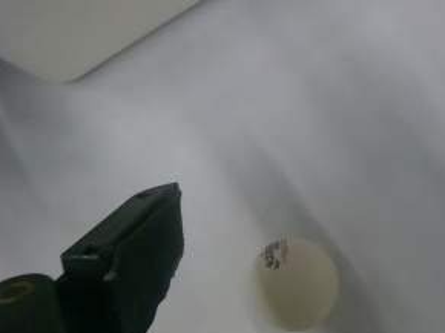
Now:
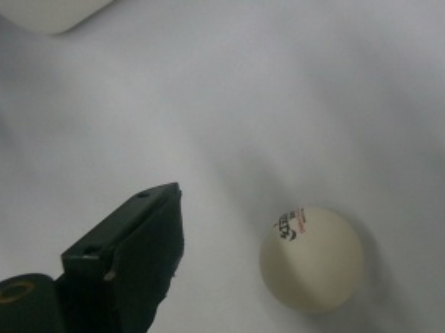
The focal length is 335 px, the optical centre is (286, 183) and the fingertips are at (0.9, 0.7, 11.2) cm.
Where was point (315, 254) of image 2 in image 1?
[295, 280]
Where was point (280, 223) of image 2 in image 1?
[265, 253]
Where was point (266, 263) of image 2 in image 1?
[253, 286]
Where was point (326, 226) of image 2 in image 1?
[305, 255]
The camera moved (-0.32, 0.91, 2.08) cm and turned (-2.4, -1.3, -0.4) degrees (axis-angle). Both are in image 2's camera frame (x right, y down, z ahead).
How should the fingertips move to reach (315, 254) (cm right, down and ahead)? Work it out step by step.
Match in image 1: (295, 280)
Lens distortion: small
Corrected for the turn = (295, 280) rotated by (2.4, 1.3, 0.4) degrees = (302, 265)
Parallax in x = 302 - 315 = -13 px
Pixels from centre = 302 - 286 = 16 px
Depth = (focal length * move right - pixels from centre * move ahead) / parallax = (335 * (-0.32) - 16 * 2.08) / (-13) = (-107.2 - 33.28) / (-13) = -140.48 / (-13) = 10.8 cm
Right of the camera = (x - centre x) * depth / focal length = (315 - 286) * 10.8 / 335 = 0.9 cm
Down from the camera = (y - centre y) * depth / focal length = (254 - 183) * 10.8 / 335 = 2.3 cm
From the fingertips = (right, down, depth) - fingertips = (0.9, 2.3, 10.8) - (0.9, 0.7, 11.2) = (0.0, 1.6, -0.4) cm
Between the fingers? maybe
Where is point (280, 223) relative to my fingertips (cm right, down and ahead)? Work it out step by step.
Match in image 1: (265, 253)
Lens distortion: small, but the point shifts too little to triangulate reliably
Estimated depth: about 12.6 cm
Right of the camera = (x - centre x) * depth / focal length = (280 - 286) * 12.6 / 335 = -0.2 cm
Down from the camera = (y - centre y) * depth / focal length = (223 - 183) * 12.6 / 335 = 1.5 cm
From the fingertips = (right, down, depth) - fingertips = (-0.2, 1.5, 12.6) - (0.9, 0.7, 11.2) = (-1.1, 0.8, 1.4) cm
Between the fingers? maybe
